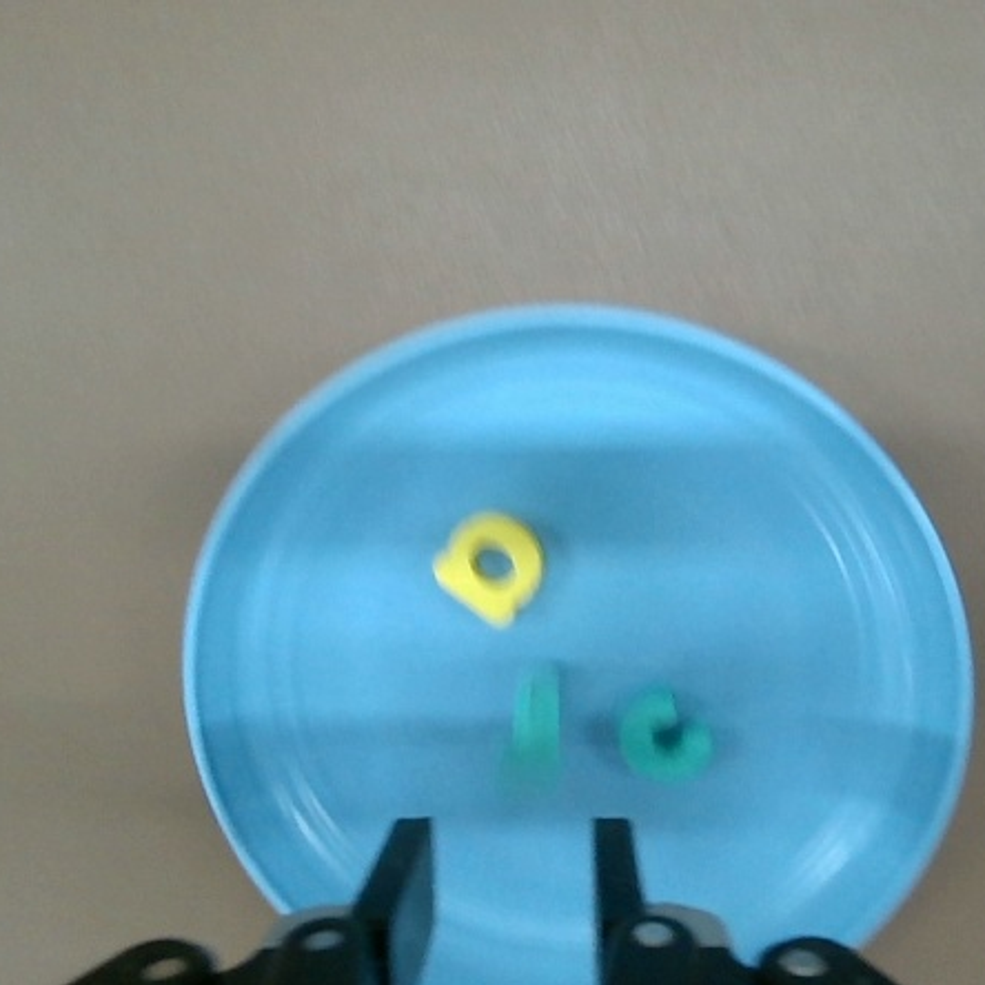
Q1. Give the two-axis move, ignoring depth, that centers the gripper on the blue plate @ (746, 564). Use inches. Format: JSON Count right and up as positive.
A1. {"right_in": 2.2, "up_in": 2.0}

Q2. how far do the fingers have to go forward to get to the blue plate @ (746, 564)
Use inches. Format: JSON
A2. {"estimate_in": 2.4}

